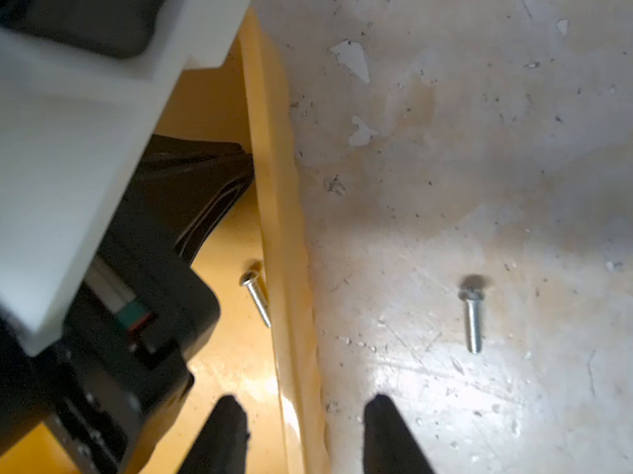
**Which is further off, the spot at (556,89) or the spot at (323,291)?**
The spot at (323,291).

**Give an estimate of the distance between the spot at (556,89) and the loose screw located at (473,311). (Unit: cm) Round it. Write numbers in words.**
Eight centimetres.

**What distance separates the spot at (485,58) from the spot at (33,289)? (Unit: cm) Round it. Write numbers in words.**
Sixteen centimetres.

**What's nearer the camera in this picture, the loose screw located at (473,311) or the spot at (33,289)?**
The spot at (33,289).

**Estimate, in the real 3D scene, the distance from the spot at (491,214) to the spot at (323,291). (Unit: cm) Round it. Write numbers in words.**
Seven centimetres.

